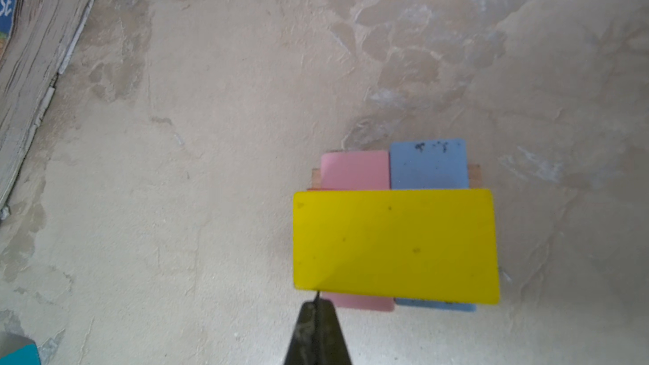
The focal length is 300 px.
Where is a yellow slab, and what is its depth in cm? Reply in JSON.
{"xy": [408, 243], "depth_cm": 9.0}
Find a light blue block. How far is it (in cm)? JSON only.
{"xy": [426, 164], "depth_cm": 11.9}
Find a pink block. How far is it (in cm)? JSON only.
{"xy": [358, 170], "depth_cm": 12.7}
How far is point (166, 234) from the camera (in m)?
0.185
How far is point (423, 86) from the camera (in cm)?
15.2
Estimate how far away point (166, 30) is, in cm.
20.4
